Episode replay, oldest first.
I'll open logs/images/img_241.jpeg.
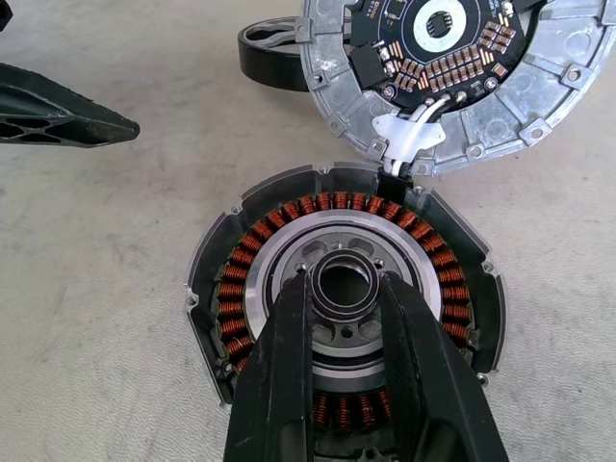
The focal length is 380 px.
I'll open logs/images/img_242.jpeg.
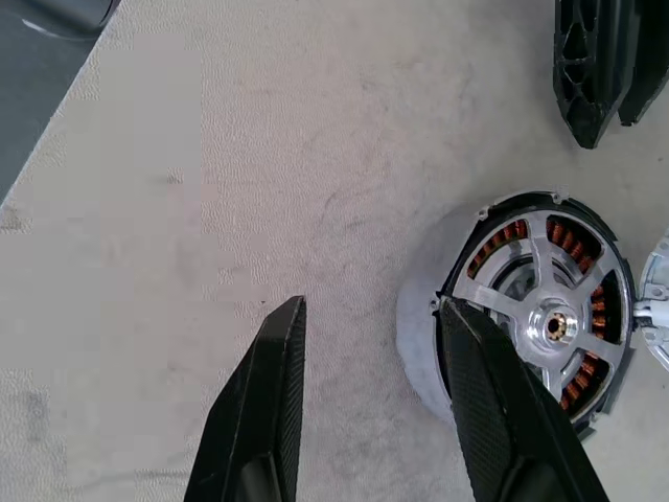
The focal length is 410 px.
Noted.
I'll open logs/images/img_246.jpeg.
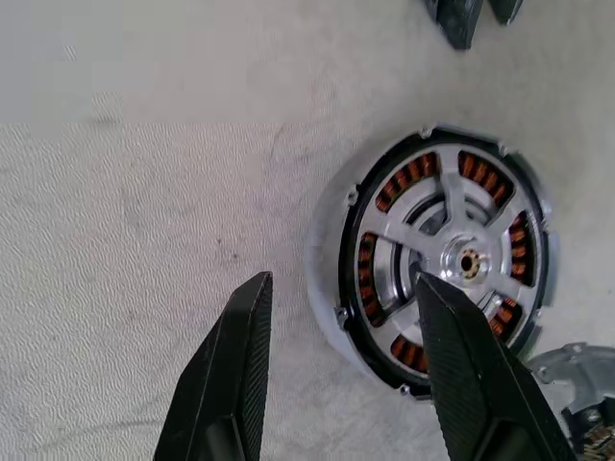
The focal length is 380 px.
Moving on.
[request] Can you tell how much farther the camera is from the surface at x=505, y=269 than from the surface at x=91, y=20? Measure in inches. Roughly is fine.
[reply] 1 inch
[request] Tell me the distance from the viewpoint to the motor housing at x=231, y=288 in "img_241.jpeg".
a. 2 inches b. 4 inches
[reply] b
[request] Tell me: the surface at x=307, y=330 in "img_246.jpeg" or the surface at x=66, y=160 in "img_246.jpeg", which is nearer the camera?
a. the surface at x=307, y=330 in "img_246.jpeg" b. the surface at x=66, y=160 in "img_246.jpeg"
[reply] b
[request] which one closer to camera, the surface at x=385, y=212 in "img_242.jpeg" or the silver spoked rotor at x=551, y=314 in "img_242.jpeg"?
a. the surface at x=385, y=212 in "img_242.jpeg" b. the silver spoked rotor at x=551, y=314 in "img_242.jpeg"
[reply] b
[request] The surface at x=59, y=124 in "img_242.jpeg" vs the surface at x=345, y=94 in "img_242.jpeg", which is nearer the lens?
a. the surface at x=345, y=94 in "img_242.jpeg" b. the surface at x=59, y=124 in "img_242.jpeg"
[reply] b
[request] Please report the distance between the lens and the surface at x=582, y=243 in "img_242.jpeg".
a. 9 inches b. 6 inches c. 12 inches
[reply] b
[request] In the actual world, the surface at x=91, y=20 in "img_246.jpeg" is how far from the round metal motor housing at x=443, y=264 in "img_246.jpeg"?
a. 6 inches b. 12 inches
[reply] a
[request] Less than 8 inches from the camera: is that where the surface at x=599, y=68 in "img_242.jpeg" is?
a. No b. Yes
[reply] b
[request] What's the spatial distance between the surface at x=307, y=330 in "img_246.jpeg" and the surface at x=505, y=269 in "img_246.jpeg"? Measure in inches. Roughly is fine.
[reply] 3 inches
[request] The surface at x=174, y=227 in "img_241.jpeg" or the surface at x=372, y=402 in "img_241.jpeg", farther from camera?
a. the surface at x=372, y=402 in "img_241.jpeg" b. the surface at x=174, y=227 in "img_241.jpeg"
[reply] b
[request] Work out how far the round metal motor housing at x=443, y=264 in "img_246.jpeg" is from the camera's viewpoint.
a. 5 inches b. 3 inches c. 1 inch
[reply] a
